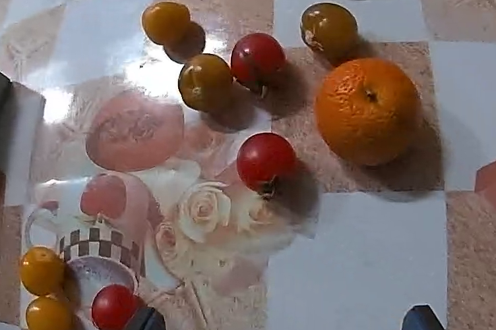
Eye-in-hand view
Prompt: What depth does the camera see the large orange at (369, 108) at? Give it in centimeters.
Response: The z-distance from the camera to the large orange at (369, 108) is 12.2 centimeters.

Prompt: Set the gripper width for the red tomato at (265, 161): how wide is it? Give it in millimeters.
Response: The estimated width of the red tomato at (265, 161) is 21 millimeters.

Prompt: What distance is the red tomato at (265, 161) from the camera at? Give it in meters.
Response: Measured from the camera, the red tomato at (265, 161) is 0.137 meters away.

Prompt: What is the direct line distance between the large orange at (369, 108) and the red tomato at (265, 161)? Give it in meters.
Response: As the crow flies, the large orange at (369, 108) to the red tomato at (265, 161) is 0.039 meters.

